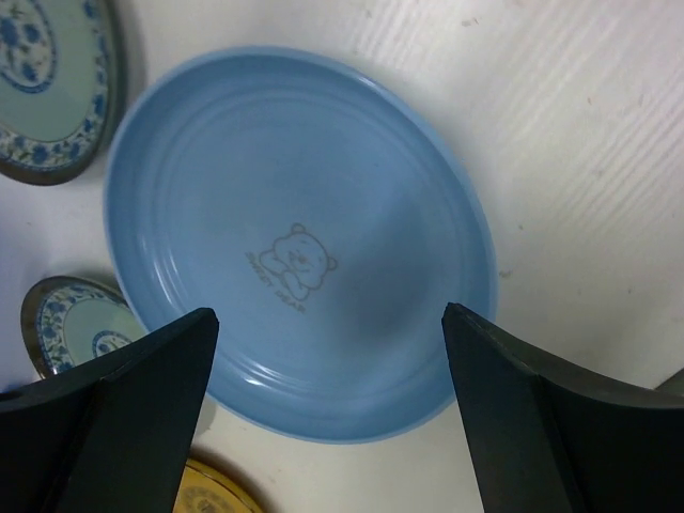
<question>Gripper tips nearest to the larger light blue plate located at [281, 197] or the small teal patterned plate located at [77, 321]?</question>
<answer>the larger light blue plate</answer>
